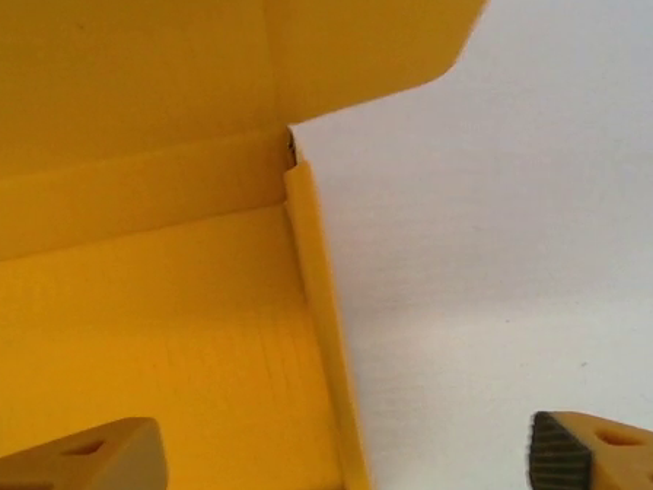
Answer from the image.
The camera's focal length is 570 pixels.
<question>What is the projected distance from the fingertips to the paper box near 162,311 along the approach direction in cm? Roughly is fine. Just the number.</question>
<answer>7</answer>
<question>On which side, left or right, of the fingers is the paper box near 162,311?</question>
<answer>left</answer>
